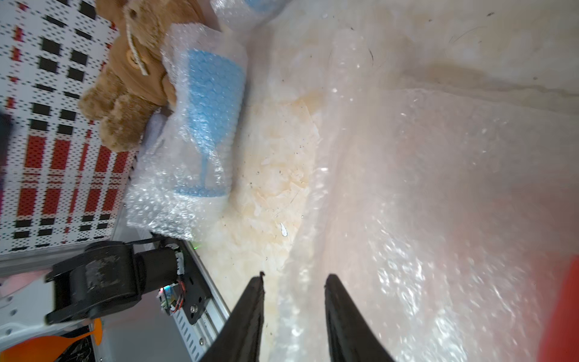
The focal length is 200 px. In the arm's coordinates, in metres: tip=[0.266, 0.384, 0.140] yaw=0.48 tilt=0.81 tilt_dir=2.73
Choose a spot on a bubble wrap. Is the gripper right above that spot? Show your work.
Bubble wrap: at (178, 192)
Going straight down, the gripper lands at: (363, 249)
Error right in the image ~ -0.203 m
Error up in the image ~ 0.053 m
Image right, in the arm's axes = (cos(yaw), sin(yaw)) = (cos(0.48), sin(0.48)) = (0.887, 0.462)
Image up, in the arm's axes = (-sin(yaw), cos(yaw)) = (-0.462, 0.887)
Move = error right * image right + error up * image up = -0.203 * (0.887, 0.462) + 0.053 * (-0.462, 0.887) = (-0.205, -0.047) m
New position = tip + move = (0.266, 0.384) + (-0.205, -0.047) = (0.061, 0.337) m
Length of the move = sqrt((-0.205)**2 + (-0.047)**2) = 0.210 m
Lined up (within 0.02 m)? 0.210 >= 0.02, so no
